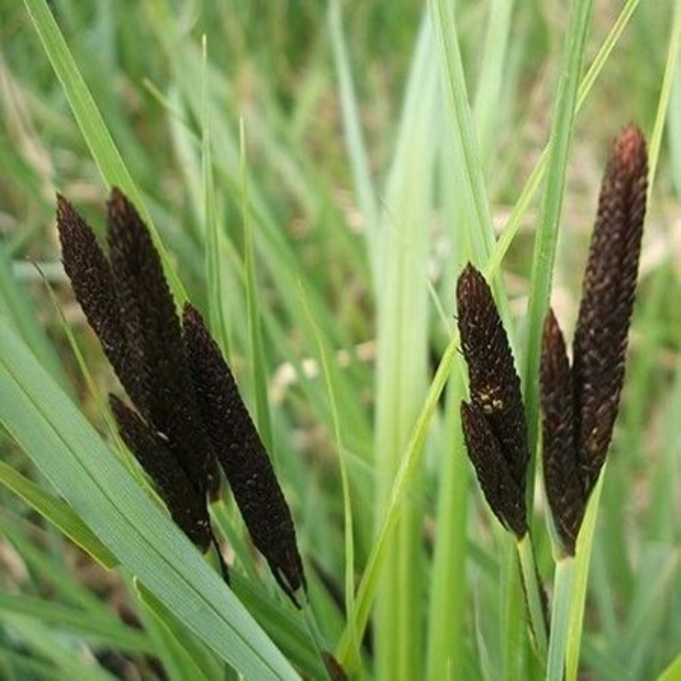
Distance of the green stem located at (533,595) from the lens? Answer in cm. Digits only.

20.2

